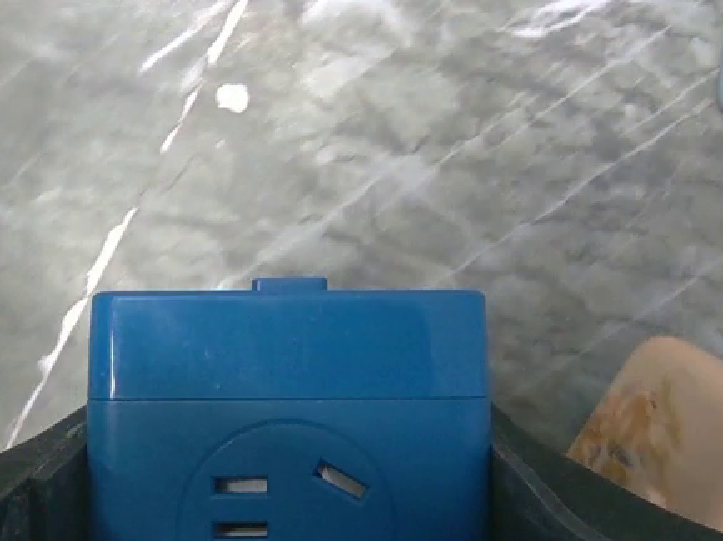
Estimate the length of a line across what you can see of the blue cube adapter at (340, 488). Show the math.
True size ≈ 5.7 cm
Edges: (92, 490), (487, 488)
Size in pixels = √((487 - 92)² + (490 - 488)²) = 395 px
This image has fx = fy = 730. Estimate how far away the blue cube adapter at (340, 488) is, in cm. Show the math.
Distance from the camera = focal length × true size / size in pixels = 730 × 5.7 / 395 = 10.5 cm
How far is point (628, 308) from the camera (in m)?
0.175
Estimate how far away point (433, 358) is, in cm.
10.5
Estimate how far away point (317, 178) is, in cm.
17.4
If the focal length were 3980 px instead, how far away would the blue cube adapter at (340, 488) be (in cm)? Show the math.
Distance from the camera = focal length × true size / size in pixels = 3980 × 5.7 / 395 = 57.4 cm
